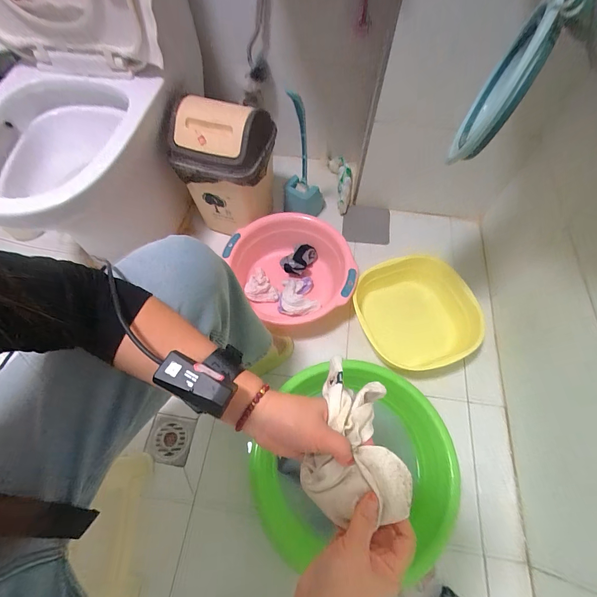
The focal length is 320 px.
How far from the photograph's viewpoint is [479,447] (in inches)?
29.65

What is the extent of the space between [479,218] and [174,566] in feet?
3.85

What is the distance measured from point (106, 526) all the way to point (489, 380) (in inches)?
35.22

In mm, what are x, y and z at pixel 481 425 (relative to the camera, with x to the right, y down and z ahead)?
(440, 306, 768)

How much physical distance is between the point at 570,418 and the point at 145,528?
34.71 inches

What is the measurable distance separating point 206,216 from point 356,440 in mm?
838

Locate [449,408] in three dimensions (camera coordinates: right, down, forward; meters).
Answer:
(0.372, 0.269, 0.786)

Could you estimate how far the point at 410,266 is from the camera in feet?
2.85

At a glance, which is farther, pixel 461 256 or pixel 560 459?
pixel 461 256

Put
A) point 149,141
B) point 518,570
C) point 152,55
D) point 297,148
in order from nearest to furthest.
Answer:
point 518,570
point 152,55
point 149,141
point 297,148

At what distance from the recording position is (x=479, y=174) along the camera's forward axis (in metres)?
0.95

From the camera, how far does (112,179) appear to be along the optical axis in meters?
0.87

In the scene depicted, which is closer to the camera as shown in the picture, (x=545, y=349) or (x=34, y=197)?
(x=545, y=349)

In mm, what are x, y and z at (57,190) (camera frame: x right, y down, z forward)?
(-676, -303, 897)

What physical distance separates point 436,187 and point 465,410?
66.0 cm

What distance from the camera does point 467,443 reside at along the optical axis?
2.490ft

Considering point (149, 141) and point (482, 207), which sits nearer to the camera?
point (149, 141)

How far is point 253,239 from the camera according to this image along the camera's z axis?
921 millimetres

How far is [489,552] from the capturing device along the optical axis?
0.66 m

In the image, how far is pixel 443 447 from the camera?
2.025 feet

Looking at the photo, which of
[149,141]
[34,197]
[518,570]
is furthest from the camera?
[34,197]

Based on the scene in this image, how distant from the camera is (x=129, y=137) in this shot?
820mm

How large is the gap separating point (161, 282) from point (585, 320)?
875 mm
